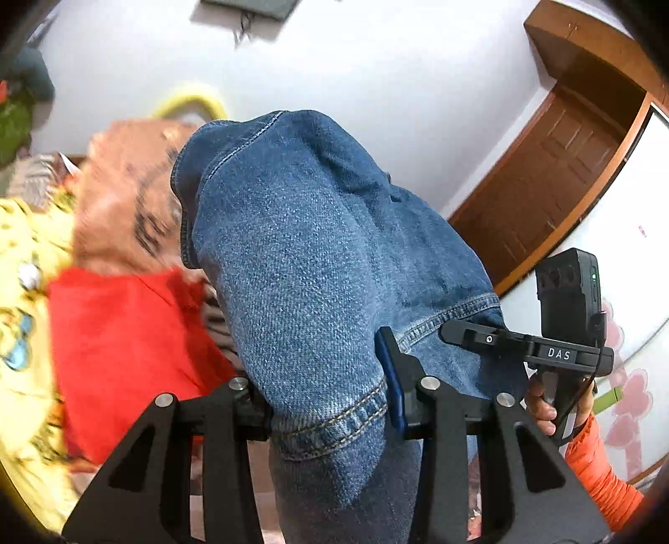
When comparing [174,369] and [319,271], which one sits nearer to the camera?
[319,271]

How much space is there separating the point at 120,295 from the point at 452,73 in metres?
1.758

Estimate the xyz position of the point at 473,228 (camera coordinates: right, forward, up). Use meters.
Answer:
(1.152, 1.907, 0.348)

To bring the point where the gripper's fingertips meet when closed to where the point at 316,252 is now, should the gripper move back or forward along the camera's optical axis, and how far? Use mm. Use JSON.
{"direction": "back", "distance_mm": 27}

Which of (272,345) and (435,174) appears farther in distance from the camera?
(435,174)

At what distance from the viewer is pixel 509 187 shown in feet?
5.295

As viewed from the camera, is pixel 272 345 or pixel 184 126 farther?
pixel 184 126

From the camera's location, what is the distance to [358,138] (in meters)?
1.329

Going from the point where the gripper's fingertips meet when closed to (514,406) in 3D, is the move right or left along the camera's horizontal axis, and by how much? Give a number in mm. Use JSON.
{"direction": "right", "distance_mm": 59}

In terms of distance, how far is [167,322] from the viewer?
24.6 cm

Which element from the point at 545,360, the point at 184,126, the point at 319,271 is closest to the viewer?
the point at 319,271

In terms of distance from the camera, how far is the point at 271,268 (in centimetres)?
9.6

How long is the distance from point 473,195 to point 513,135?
672 mm

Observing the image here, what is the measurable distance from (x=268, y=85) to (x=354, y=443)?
4.194ft

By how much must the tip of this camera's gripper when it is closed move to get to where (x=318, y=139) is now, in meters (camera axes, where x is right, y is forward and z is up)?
(-0.010, 0.008, 0.113)

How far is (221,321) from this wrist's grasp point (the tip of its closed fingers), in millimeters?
283

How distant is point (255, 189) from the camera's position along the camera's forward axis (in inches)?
4.45

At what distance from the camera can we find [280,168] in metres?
0.122

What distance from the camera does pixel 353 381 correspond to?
0.082m

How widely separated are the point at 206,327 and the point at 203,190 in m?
0.286

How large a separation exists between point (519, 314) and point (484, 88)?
146.0 cm

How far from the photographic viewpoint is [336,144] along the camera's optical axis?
142 millimetres

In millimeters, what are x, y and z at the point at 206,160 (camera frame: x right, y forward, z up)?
(-73, 122, 62)

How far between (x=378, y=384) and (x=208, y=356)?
0.241 meters

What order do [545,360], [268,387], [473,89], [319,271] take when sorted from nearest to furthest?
[268,387]
[319,271]
[545,360]
[473,89]

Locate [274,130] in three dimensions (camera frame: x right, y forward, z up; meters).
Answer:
(-0.036, 0.131, 0.081)

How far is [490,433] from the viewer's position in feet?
0.191
